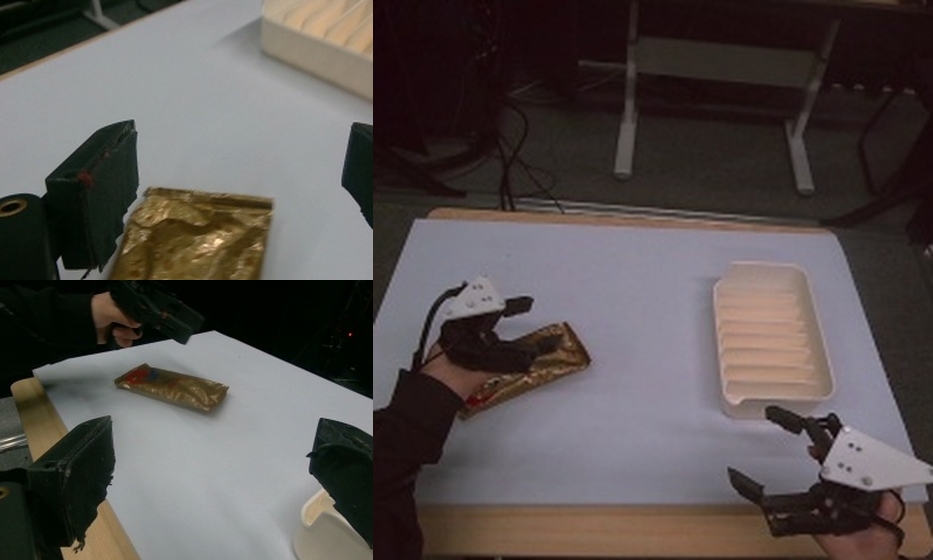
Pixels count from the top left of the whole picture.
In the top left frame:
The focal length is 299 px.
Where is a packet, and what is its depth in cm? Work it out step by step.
Position in the image: (198, 247)
Opposite edges: (122, 241), (266, 241)
Size in pixels = 266 - 122 = 144 px
Real size ~ 8.9 cm
Depth = focal length * real size / size in pixels = 299 * 8.9 / 144 = 18.5 cm
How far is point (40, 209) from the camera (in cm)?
6.3
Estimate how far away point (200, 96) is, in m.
0.318
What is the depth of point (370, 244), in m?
0.211
